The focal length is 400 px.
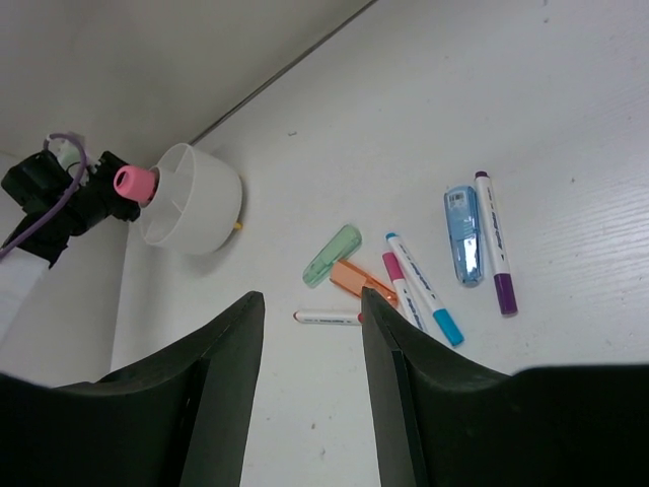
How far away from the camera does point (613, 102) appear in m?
0.293

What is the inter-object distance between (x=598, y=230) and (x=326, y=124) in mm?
331

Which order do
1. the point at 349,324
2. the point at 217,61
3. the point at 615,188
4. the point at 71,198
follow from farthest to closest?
1. the point at 217,61
2. the point at 71,198
3. the point at 349,324
4. the point at 615,188

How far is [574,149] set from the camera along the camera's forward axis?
0.303m

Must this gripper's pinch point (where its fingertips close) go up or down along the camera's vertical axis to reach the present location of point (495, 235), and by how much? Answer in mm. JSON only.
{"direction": "up", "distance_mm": 28}

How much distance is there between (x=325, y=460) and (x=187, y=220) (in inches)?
12.75

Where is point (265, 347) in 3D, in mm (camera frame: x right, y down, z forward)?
(-73, 120, 476)

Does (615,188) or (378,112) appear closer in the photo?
(615,188)

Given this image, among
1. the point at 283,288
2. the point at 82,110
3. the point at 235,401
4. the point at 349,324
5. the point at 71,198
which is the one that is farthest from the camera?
the point at 82,110

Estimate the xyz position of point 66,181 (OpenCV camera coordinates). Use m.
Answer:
(-0.350, -0.088, 0.534)

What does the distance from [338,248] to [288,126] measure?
0.746ft

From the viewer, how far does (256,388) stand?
0.469m

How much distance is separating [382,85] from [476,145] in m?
0.152

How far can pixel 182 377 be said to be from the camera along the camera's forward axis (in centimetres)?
7.0

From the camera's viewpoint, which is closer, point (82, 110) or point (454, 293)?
point (454, 293)

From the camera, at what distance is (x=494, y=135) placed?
1.145ft

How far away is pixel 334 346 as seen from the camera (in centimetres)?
40.8

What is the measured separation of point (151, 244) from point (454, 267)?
0.402m

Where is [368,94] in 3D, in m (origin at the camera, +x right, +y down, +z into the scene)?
(0.050, -0.178, 0.469)

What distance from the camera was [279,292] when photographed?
1.586ft

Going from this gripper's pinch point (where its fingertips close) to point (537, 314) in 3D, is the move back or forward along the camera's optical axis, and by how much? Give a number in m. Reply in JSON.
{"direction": "forward", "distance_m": 0.142}

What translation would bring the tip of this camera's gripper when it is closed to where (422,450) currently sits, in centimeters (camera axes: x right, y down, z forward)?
(1.9, 1.1, -9.1)

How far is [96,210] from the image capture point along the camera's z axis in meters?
0.543

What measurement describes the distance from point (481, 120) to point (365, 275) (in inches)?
7.01

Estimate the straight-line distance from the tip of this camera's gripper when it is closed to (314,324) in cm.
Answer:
29.0

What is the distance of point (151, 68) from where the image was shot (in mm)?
622

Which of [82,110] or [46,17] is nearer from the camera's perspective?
[46,17]
